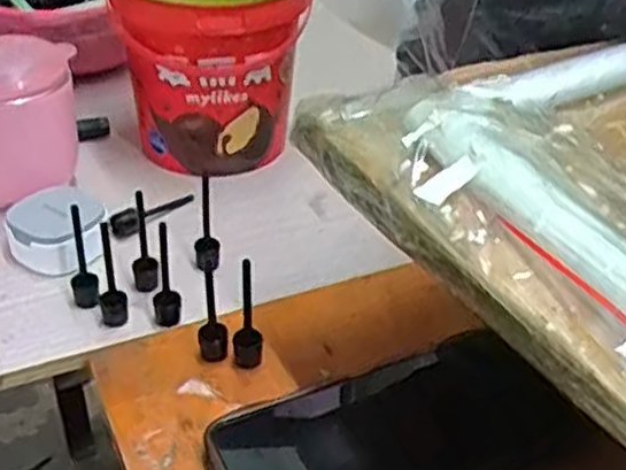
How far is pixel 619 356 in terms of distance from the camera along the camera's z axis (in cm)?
24.4

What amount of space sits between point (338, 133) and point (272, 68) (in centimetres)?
20.1

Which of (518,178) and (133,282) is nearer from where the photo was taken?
(518,178)

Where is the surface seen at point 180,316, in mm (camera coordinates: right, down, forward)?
(-72, 44, 458)

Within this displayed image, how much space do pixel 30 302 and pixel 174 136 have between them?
15.4cm

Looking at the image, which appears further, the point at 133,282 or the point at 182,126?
the point at 182,126

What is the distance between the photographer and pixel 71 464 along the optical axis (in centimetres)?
123.1

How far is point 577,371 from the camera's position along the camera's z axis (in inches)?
9.83

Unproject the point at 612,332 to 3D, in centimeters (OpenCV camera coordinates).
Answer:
(8.9, 2.9, 24.9)

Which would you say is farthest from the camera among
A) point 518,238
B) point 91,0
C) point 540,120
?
point 91,0

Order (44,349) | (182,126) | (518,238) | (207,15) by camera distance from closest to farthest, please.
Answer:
1. (518,238)
2. (44,349)
3. (207,15)
4. (182,126)

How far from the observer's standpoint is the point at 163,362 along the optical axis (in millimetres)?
431

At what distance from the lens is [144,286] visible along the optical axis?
47.2cm

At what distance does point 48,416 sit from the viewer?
1320mm

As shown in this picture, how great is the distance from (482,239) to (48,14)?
449 mm

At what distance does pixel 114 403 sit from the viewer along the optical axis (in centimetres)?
40.9

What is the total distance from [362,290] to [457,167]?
0.173m

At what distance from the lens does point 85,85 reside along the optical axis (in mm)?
664

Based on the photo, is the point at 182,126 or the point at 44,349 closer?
the point at 44,349

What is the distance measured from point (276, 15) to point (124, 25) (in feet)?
0.336

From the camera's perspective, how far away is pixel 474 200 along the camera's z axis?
0.307 metres

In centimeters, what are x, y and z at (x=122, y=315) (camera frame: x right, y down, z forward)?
(-10.3, 4.4, 45.5)

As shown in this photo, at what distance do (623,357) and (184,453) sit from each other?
216 mm
